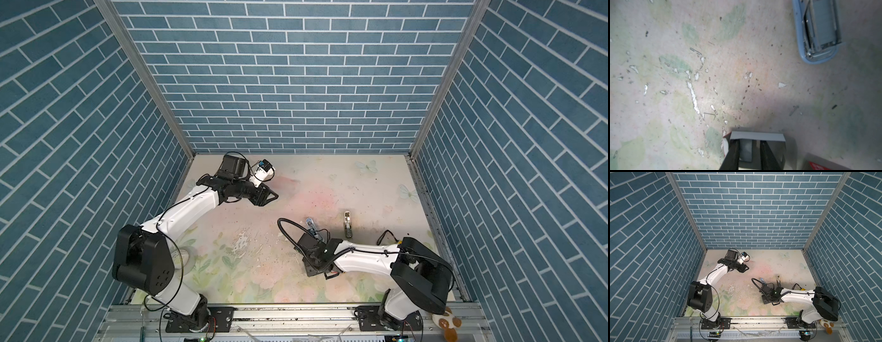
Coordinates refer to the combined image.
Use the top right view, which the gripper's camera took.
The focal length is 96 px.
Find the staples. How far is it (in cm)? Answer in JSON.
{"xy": [745, 151], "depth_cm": 9.2}
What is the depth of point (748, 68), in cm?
8.8
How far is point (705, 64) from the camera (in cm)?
9.1
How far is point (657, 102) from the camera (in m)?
0.103
